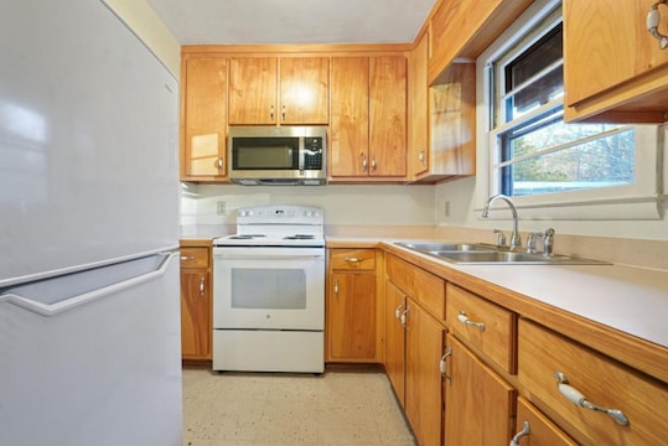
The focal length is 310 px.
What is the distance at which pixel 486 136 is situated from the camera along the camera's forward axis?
6.15ft

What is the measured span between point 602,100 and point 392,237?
1.84 meters

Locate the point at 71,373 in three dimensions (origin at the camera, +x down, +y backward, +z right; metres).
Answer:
(0.27, -0.52, -0.47)

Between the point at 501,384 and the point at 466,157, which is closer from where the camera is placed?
the point at 501,384

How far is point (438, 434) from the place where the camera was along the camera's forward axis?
3.60ft

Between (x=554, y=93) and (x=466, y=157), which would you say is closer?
(x=554, y=93)

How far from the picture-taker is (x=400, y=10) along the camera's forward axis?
1.90 metres

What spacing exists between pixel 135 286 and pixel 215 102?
6.23 ft

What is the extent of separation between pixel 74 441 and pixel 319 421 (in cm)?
129

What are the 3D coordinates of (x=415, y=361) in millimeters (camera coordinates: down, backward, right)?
(602, -1364, 350)

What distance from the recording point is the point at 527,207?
1.49m

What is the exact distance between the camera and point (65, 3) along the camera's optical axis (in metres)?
0.51

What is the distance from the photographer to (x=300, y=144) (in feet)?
7.20

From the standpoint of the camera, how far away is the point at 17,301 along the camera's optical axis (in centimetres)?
42

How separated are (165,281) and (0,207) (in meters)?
0.52

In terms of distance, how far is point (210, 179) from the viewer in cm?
226

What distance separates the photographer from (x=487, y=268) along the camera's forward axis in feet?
3.21

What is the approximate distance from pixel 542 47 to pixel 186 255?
2288 millimetres

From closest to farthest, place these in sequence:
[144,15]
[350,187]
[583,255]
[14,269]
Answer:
[14,269], [583,255], [144,15], [350,187]

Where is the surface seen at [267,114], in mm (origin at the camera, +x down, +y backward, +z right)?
(-810, -2243, -507)

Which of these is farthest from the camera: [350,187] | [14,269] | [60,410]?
[350,187]

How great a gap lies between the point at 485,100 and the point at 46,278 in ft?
6.94

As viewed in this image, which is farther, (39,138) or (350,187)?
(350,187)
